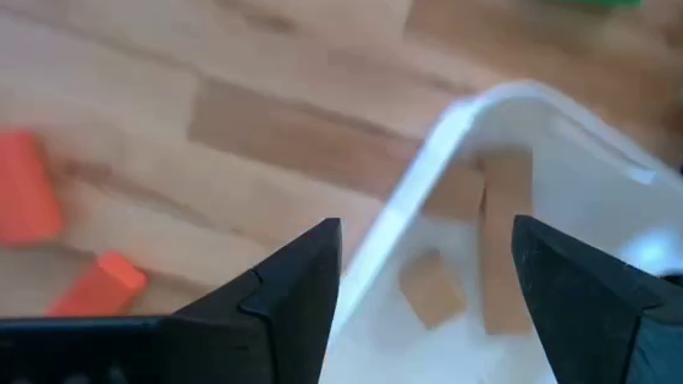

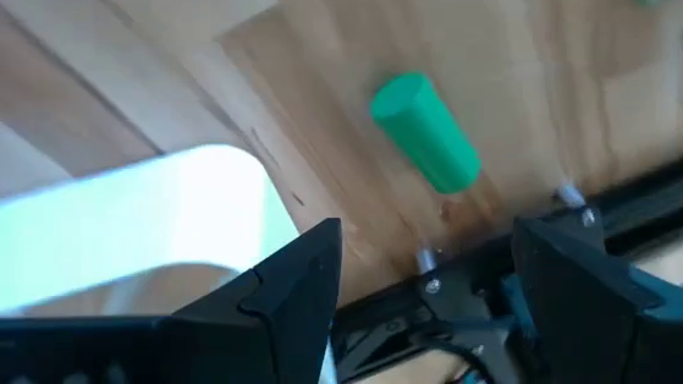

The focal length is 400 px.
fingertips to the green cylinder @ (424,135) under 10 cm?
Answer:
Yes.
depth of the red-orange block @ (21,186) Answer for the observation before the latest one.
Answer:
21.3 cm from the camera.
